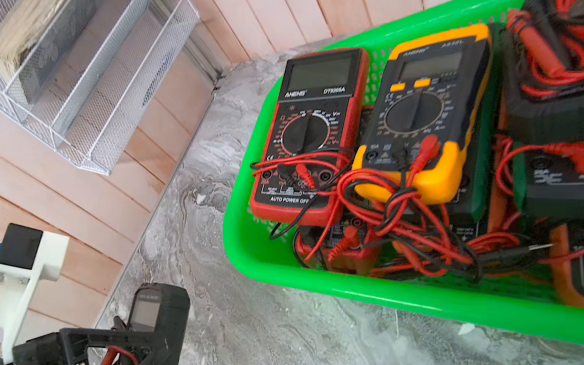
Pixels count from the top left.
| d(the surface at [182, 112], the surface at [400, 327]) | 58.3 cm |
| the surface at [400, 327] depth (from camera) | 32.6 cm |
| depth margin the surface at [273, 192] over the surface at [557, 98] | 9.5 cm |
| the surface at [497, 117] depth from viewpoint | 31.4 cm |
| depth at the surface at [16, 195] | 46.5 cm |
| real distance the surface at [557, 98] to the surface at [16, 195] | 64.2 cm |
